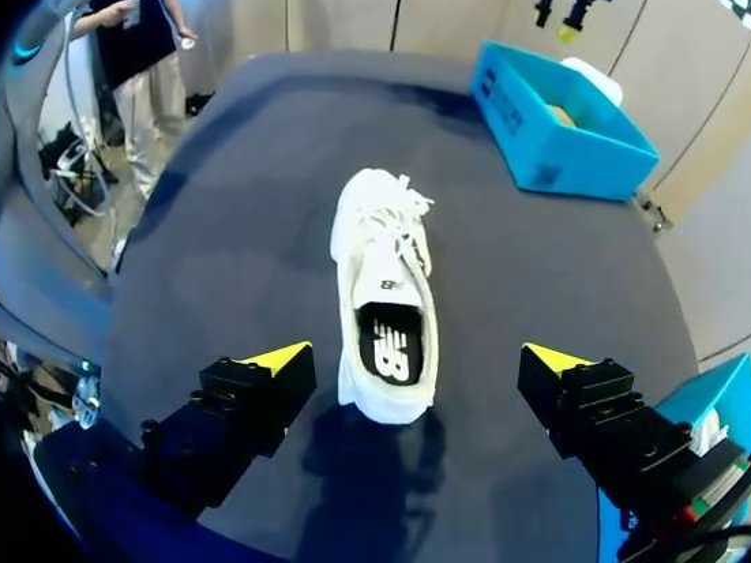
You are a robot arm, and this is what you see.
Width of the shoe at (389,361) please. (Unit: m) 0.072 m
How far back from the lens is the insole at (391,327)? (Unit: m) 0.262 m
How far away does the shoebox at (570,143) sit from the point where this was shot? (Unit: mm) 372 mm
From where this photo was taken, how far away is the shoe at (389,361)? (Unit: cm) 24.3 cm
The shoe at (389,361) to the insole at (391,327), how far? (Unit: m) 0.033 m
